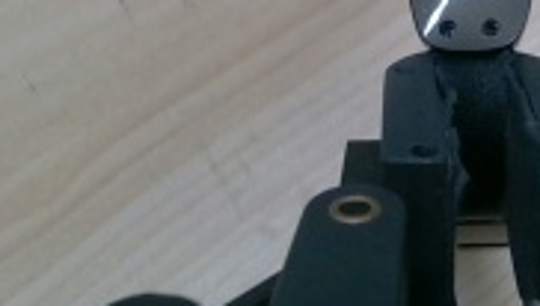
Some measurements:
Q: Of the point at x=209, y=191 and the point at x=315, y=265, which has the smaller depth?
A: The point at x=315, y=265
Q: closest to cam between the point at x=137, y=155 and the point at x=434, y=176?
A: The point at x=434, y=176
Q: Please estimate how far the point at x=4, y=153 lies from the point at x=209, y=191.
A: Roughly 3.0 in
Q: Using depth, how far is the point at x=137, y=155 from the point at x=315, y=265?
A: Roughly 6.9 in
